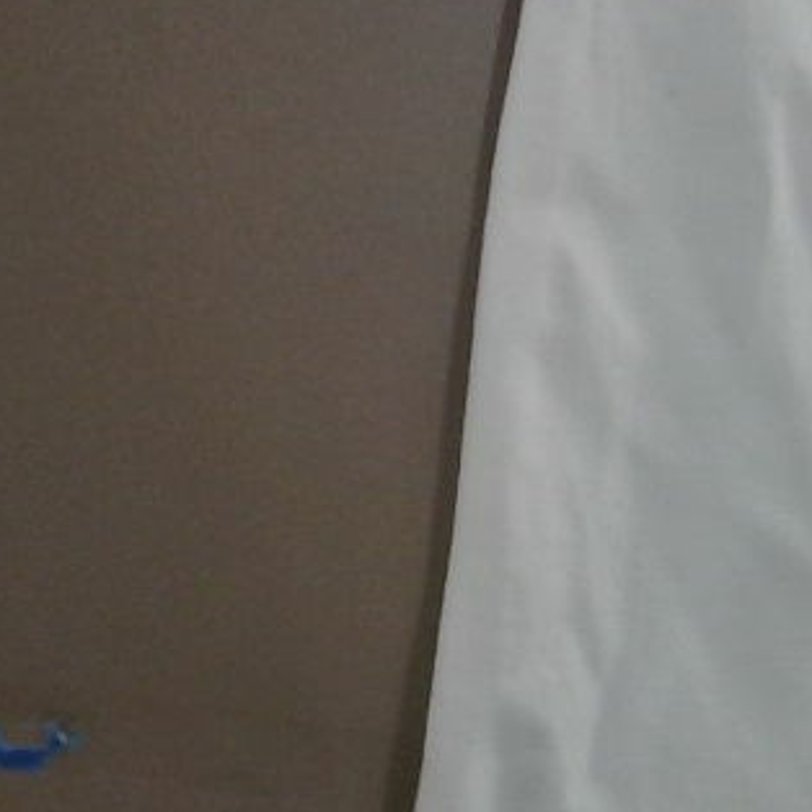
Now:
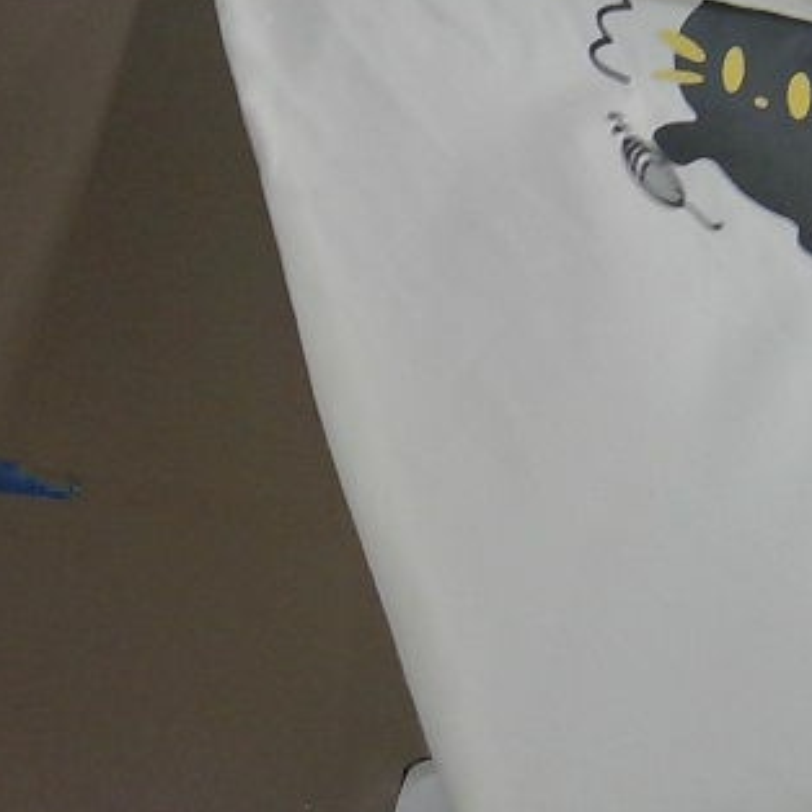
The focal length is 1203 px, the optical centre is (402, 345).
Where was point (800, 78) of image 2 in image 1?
out of view
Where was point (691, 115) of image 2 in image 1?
out of view
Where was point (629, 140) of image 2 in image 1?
out of view
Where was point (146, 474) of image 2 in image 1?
[252, 700]
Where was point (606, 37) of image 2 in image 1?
out of view
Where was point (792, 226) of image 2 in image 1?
out of view
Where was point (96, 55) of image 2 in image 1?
out of view
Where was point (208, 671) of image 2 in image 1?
out of view
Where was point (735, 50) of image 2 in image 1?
out of view
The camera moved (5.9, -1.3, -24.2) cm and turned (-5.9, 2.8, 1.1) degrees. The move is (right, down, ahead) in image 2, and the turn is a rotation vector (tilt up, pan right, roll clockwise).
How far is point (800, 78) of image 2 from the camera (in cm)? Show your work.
In image 1: out of view, so can't triangulate
Depth ≈ 43.5 cm
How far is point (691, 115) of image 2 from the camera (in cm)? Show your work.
In image 1: out of view, so can't triangulate
Depth ≈ 41.0 cm
